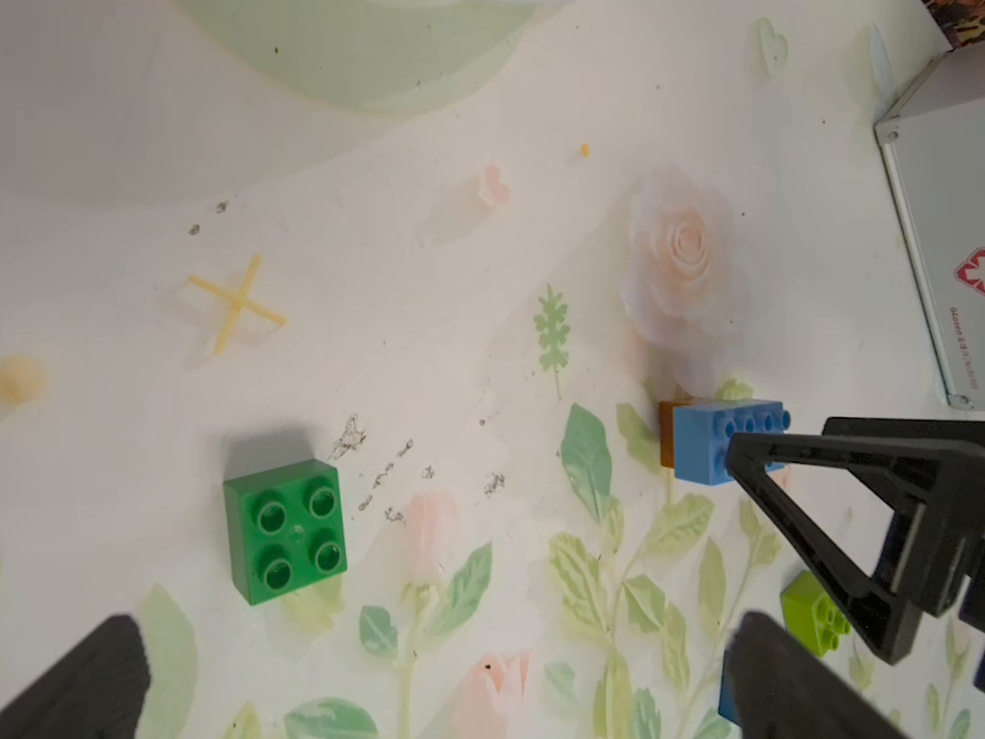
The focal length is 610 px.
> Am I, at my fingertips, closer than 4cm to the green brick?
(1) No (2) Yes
1
